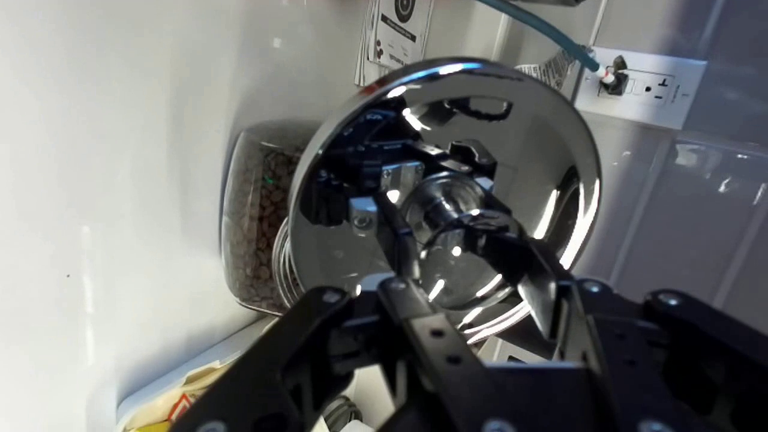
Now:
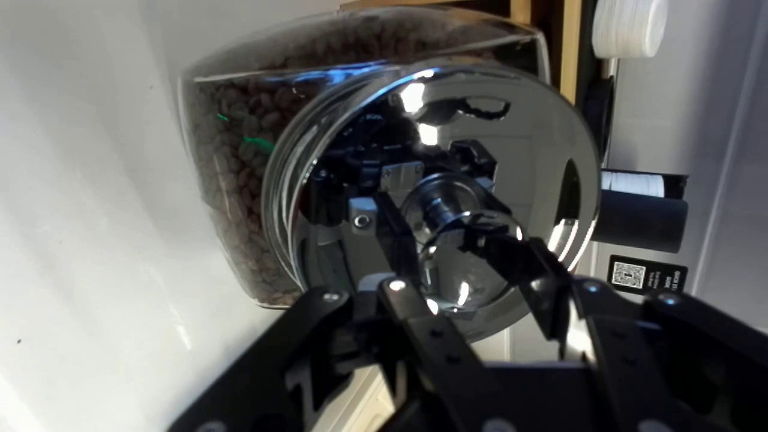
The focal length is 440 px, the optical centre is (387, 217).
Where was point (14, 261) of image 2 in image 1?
[91, 219]
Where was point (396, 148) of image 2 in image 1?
moved
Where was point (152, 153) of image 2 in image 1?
[199, 174]
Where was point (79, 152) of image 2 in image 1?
[158, 161]
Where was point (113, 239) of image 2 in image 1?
[152, 225]
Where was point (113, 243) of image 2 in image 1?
[151, 228]
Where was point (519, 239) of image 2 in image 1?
moved
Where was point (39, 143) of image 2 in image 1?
[139, 148]
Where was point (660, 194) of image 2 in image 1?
hidden
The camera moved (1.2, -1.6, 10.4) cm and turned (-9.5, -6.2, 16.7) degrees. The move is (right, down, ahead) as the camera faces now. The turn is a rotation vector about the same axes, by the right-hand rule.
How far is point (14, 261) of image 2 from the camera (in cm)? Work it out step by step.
Match in image 1: (91, 219)
Lens distortion: small
With the camera's turn undone = (91, 219) rotated by (9.5, 6.2, -16.7) degrees = (158, 222)
Disparity in x = 158 - 14 = 144 px
Pixels from centre = 158 - 387 = -229 px
Depth = (focal length × move right - pixels from centre × move ahead) / disparity = (440 × 1.2 - (-229) × 10.4) / 144 = (528 - (-2381.6)) / 144 = 2909.6 / 144 = 20.2 cm
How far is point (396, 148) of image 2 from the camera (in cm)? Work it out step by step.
Match in image 1: it moved, so can't triangulate
Depth ≈ 17.6 cm
